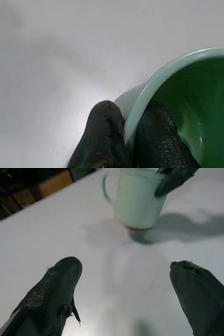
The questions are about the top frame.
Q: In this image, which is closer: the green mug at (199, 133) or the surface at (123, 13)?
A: green mug at (199, 133)
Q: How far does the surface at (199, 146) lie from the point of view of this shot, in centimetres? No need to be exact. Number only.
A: 15
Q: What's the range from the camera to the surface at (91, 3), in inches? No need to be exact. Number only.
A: 11
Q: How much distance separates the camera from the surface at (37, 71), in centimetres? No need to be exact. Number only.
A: 21
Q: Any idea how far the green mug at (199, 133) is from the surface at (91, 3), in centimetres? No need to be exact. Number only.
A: 18
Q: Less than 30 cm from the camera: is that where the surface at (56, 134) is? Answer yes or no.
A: yes
